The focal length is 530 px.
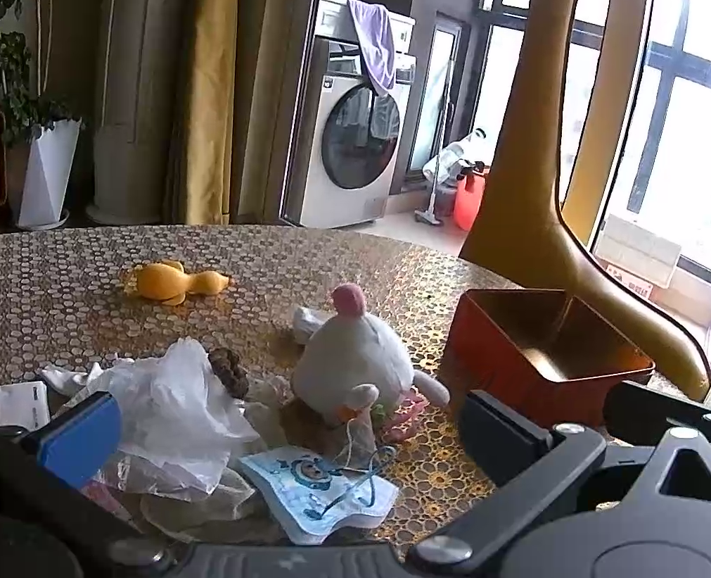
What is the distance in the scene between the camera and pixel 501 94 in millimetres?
2802

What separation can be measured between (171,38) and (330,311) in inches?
56.07

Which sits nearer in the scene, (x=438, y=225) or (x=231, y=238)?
(x=231, y=238)

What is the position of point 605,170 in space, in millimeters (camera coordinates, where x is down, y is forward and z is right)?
(-270, 1118, 597)

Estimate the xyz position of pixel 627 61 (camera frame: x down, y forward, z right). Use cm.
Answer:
(-50.4, 100.8, 64.1)

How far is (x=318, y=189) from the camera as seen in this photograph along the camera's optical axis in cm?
210.7

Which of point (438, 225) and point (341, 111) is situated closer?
point (341, 111)

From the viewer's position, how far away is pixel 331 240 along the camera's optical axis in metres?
0.806

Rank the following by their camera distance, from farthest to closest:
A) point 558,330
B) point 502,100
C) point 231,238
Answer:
point 502,100 → point 231,238 → point 558,330

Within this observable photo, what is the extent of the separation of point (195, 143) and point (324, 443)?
4.857 ft

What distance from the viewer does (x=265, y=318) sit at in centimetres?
56.5

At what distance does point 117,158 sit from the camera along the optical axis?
1713 mm

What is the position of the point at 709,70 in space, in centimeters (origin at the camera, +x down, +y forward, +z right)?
(-101.3, 196.3, 176.7)

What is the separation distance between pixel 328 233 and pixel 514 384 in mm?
437

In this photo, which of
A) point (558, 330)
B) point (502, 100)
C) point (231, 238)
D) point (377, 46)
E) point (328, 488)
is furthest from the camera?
point (502, 100)

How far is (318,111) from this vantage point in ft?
6.259

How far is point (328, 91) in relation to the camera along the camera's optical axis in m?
1.903

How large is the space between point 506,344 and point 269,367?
229 millimetres

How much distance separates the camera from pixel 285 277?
2.188ft

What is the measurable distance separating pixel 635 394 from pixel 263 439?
270mm

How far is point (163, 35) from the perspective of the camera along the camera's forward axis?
154.4 centimetres

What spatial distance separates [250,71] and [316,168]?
506 millimetres

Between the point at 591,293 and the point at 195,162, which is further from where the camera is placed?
the point at 195,162
